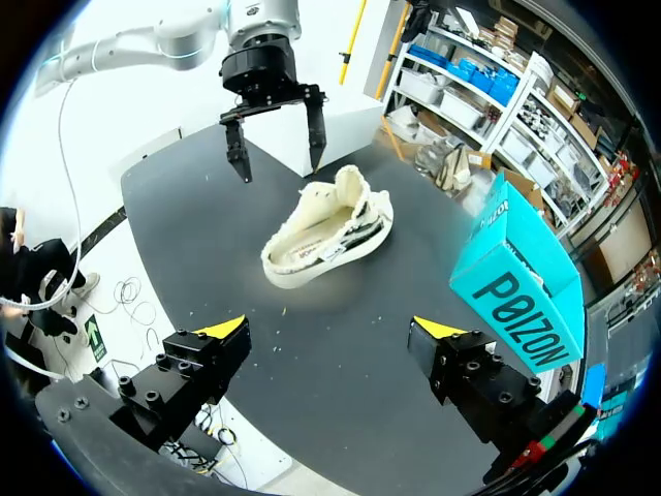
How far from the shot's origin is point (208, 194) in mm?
392

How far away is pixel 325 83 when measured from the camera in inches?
21.82

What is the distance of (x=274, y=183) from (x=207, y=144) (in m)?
0.269

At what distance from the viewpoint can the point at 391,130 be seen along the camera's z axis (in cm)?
214.3

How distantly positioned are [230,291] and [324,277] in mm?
151

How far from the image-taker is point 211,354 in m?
0.066

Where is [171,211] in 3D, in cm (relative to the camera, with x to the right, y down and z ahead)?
(-32.4, -6.9, 35.3)

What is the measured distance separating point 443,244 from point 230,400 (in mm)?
500

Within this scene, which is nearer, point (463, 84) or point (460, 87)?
point (463, 84)

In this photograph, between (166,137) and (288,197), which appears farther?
(166,137)

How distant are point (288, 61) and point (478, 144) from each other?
2.497 meters

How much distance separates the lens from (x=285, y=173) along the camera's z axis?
46.6 cm

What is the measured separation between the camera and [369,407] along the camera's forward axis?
24.5 cm

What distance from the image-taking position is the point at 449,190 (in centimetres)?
163.4

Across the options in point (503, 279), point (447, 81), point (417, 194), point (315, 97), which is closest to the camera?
point (315, 97)

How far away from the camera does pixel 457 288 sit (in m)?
0.376

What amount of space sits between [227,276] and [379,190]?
37.8 cm

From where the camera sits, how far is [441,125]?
6.712ft

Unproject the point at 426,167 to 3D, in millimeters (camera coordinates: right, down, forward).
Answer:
(823, -674, 1690)

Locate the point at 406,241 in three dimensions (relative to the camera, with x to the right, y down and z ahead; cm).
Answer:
(15.2, -0.8, 42.6)

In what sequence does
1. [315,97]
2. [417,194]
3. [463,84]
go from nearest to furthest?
[315,97] → [417,194] → [463,84]

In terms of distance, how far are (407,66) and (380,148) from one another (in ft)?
7.126

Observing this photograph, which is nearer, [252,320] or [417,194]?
[252,320]
